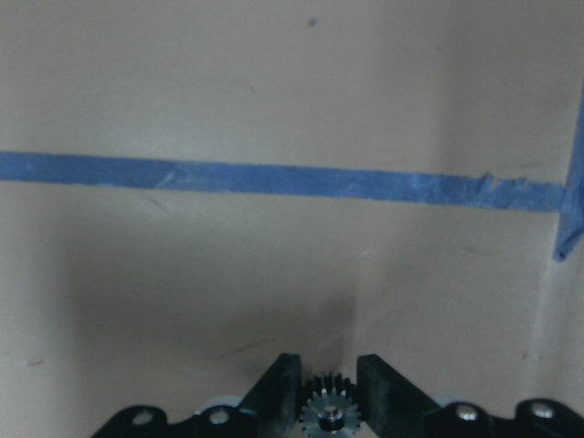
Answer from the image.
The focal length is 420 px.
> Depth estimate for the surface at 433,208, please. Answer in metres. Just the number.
0.146
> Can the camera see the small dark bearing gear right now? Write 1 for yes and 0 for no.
1
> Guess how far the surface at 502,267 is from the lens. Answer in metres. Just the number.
0.150
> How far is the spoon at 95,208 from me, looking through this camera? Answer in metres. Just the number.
Not in frame
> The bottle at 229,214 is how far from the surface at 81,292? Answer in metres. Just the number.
Bottle not visible
